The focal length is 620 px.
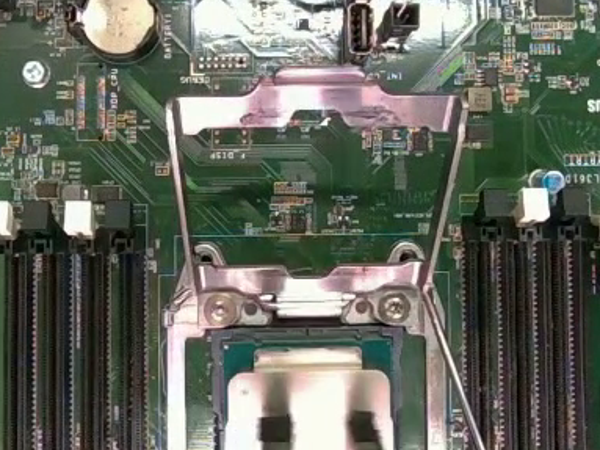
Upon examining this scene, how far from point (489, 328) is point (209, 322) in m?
0.076

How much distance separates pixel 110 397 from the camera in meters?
0.169

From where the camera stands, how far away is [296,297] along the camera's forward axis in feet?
0.548

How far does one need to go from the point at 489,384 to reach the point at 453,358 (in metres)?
0.012

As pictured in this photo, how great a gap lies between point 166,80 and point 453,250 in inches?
3.64

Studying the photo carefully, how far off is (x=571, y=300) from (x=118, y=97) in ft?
0.445

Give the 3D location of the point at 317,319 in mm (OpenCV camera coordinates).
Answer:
(5, 25, 168)

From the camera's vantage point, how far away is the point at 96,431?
0.169 meters

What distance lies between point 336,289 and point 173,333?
0.149 feet

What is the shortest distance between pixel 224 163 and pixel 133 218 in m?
0.029

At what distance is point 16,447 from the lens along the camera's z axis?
0.547 ft

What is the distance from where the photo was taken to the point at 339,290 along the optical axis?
168mm

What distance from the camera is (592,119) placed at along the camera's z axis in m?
0.176

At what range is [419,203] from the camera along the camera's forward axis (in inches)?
6.86

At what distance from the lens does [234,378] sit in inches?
6.42

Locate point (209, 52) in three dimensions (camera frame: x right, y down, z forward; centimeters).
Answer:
(-2.5, -4.8, 17.1)

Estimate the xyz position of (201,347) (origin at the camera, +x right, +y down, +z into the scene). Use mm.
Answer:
(-27, 33, 170)

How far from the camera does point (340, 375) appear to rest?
0.165m
